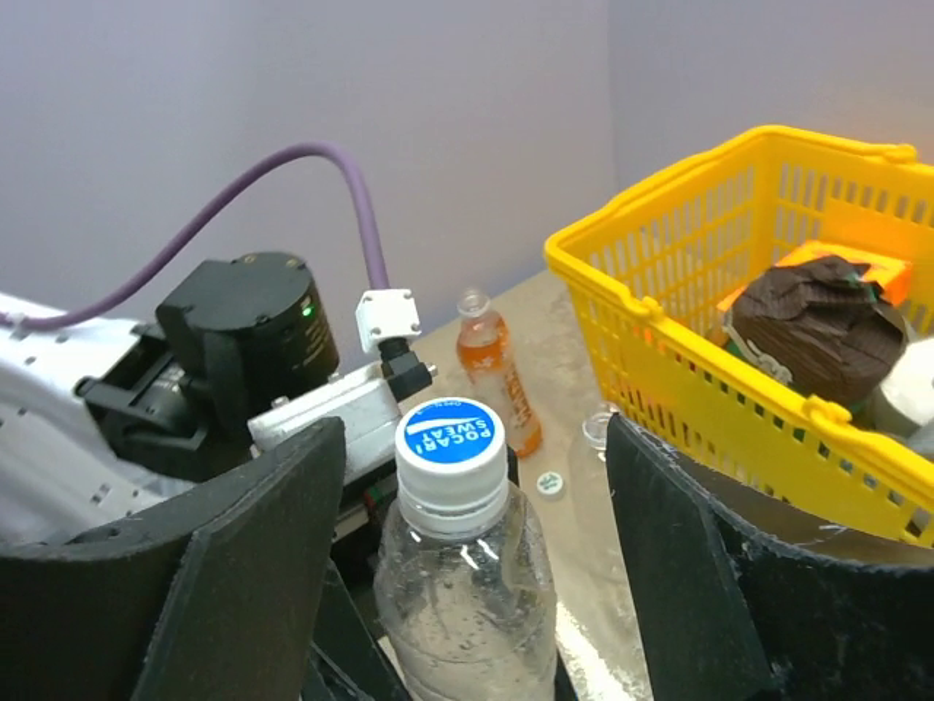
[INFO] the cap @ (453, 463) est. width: 2.9cm
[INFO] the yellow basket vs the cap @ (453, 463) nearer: the cap
